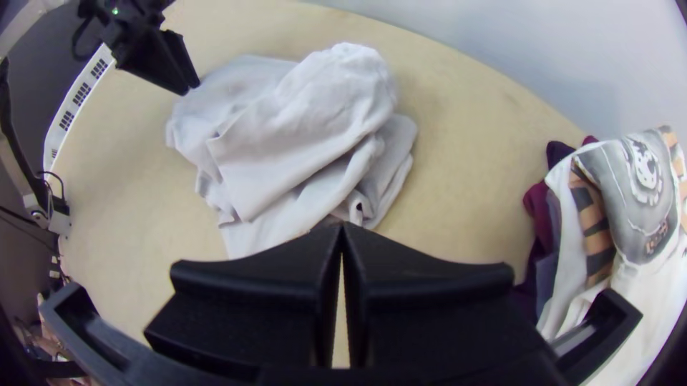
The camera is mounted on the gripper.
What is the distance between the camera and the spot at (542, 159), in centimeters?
The camera is 24.4 cm from the spot at (542, 159).

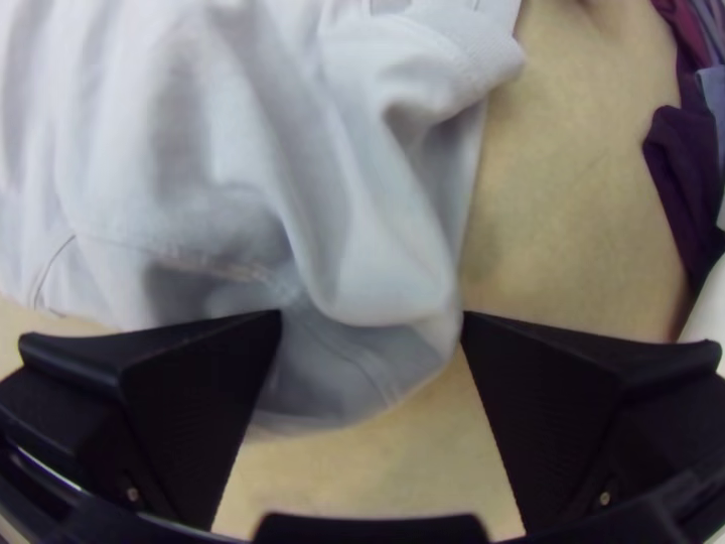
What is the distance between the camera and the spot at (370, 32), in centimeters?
The camera is 9.8 cm from the spot at (370, 32).

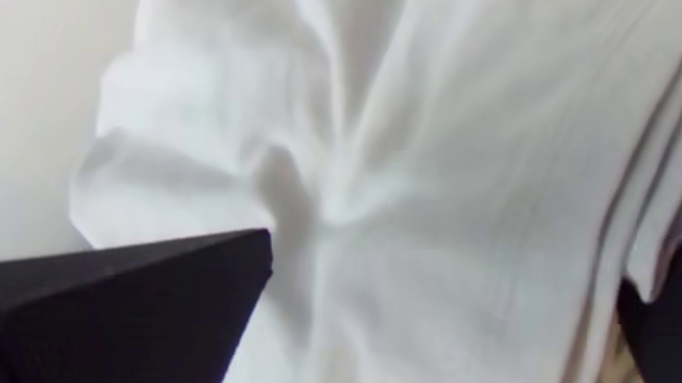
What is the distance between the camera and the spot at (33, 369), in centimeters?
The camera is 4.9 cm from the spot at (33, 369).

